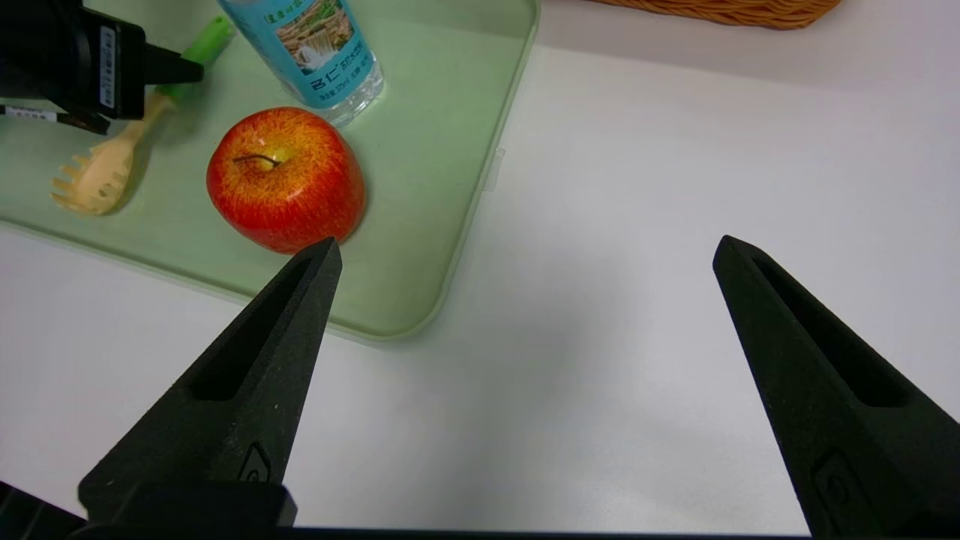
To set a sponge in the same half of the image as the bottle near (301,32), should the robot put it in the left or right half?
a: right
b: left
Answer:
b
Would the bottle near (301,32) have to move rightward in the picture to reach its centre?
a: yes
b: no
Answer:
a
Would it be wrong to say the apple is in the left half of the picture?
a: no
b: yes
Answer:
a
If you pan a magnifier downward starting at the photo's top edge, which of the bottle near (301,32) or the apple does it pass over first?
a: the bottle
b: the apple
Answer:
a
